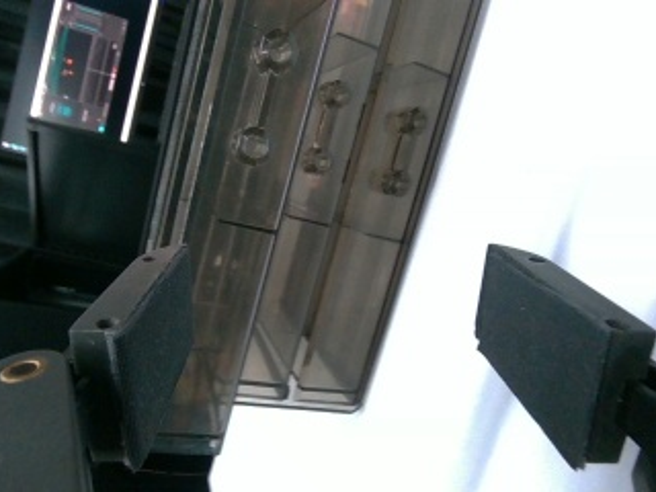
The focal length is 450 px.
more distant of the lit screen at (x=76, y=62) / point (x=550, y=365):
lit screen at (x=76, y=62)
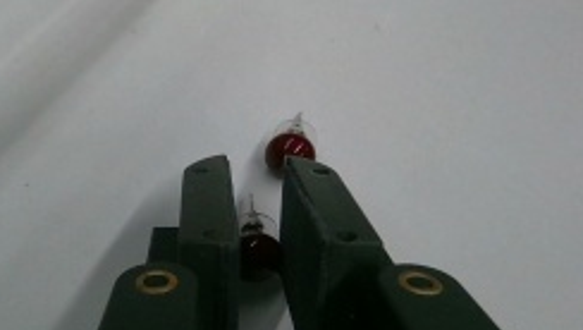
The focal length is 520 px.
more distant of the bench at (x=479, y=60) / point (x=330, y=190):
bench at (x=479, y=60)
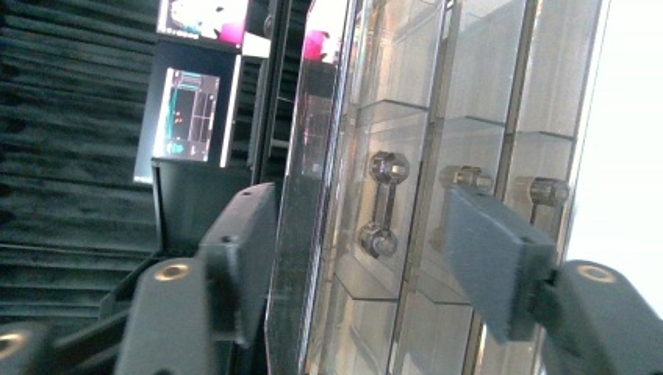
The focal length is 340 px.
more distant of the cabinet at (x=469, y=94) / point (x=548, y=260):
cabinet at (x=469, y=94)
